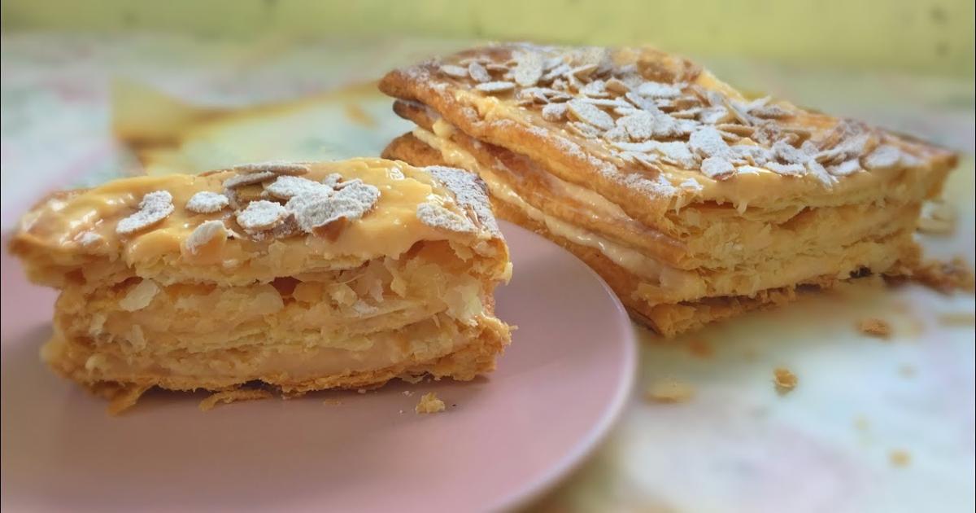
Query: What is the real-world size of the mille-feuille pastry @ (x=668, y=173) at its longest? (Unit: inches)
Result: Approximately 6.7 inches.
